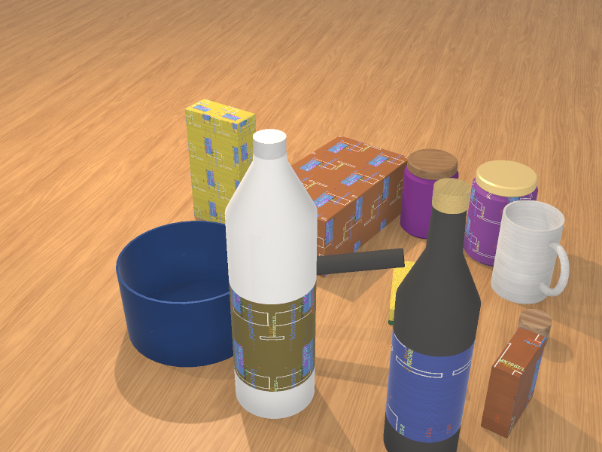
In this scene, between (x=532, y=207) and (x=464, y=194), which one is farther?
(x=532, y=207)

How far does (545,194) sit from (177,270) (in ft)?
1.985

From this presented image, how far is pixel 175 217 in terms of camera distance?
1.144m

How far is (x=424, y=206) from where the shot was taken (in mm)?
1059

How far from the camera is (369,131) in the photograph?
4.599ft

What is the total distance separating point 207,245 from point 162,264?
0.204ft

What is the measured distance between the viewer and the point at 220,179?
1.075 meters

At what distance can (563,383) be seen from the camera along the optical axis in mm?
847

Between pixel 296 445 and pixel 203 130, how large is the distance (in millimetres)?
473

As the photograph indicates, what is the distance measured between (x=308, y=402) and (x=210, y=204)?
1.306 ft

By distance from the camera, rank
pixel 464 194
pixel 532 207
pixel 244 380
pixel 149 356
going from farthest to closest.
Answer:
pixel 532 207, pixel 149 356, pixel 244 380, pixel 464 194

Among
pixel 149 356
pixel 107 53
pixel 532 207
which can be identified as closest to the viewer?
pixel 149 356

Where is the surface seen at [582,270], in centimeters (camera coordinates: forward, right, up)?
(103.0, 38.7, -6.1)

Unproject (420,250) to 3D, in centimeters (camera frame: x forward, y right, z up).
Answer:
(107.0, 17.0, -3.5)

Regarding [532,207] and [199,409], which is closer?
[199,409]

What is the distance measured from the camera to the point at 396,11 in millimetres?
2038

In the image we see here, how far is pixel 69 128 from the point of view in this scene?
141.0cm

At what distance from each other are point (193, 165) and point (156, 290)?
20.9cm

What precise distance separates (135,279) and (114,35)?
110.6 cm

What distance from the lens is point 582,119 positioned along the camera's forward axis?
145.0 cm

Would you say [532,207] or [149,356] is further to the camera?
[532,207]

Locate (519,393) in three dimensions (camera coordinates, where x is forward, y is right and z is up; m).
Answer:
(0.757, 0.220, -0.169)

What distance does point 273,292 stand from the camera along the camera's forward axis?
0.711m
